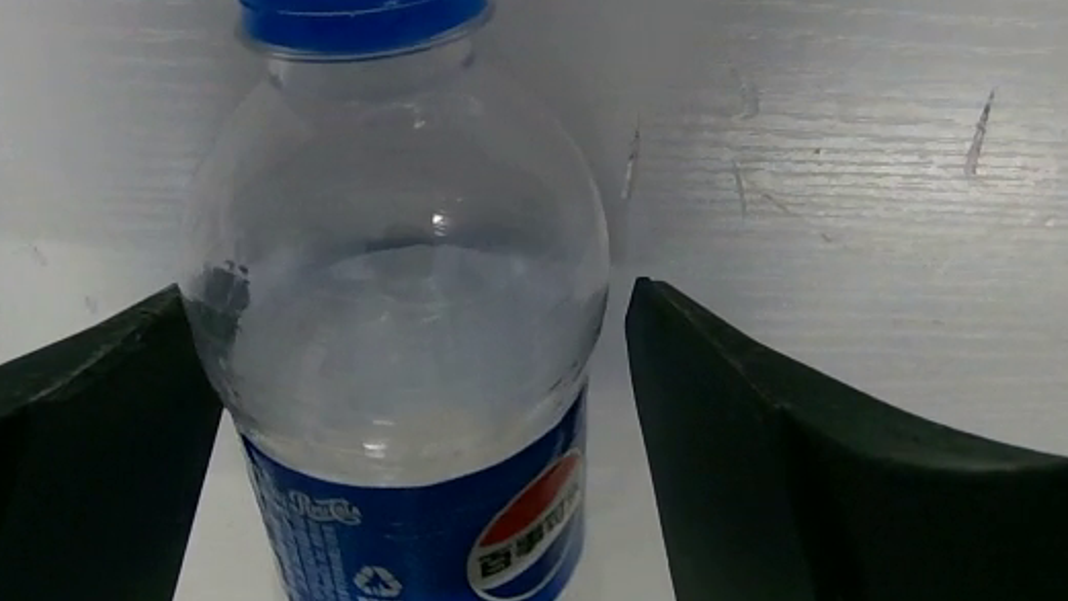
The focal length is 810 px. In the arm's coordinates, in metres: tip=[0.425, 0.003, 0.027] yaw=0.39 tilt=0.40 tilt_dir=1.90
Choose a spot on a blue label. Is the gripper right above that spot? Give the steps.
Blue label: at (429, 573)
Spot straight below the gripper: (430, 292)
Gap right in the picture ~ 0.000 m
Gap up in the picture ~ -0.019 m
Picture right, in the arm's axes = (cos(yaw), sin(yaw)) = (cos(0.39), sin(0.39)) = (0.925, 0.380)
Picture up, in the arm's axes = (-sin(yaw), cos(yaw)) = (-0.380, 0.925)
Move = gap right * picture right + gap up * picture up = 0.000 * (0.925, 0.380) + (-0.019) * (-0.380, 0.925) = (0.007, -0.018) m
Target = tip + move = (0.425, 0.003) + (0.007, -0.018) = (0.432, -0.015) m
Distance to move = sqrt(0.007**2 + (-0.018)**2) = 0.019 m
Lined up (within 0.02 m)? 0.019 < 0.02, so yes
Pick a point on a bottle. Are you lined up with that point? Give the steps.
Bottle: at (396, 267)
Spot straight below the gripper: (430, 292)
Gap right in the picture ~ -0.005 m
Gap up in the picture ~ 0.023 m
Picture right, in the arm's axes = (cos(yaw), sin(yaw)) = (cos(0.39), sin(0.39)) = (0.925, 0.380)
Picture up, in the arm's axes = (-sin(yaw), cos(yaw)) = (-0.380, 0.925)
Move = gap right * picture right + gap up * picture up = -0.005 * (0.925, 0.380) + 0.023 * (-0.380, 0.925) = (-0.013, 0.019) m
Target = tip + move = (0.425, 0.003) + (-0.013, 0.019) = (0.412, 0.022) m
Distance to move = sqrt((-0.013)**2 + 0.019**2) = 0.023 m
Lined up (within 0.02 m)? 0.023 >= 0.02, so no
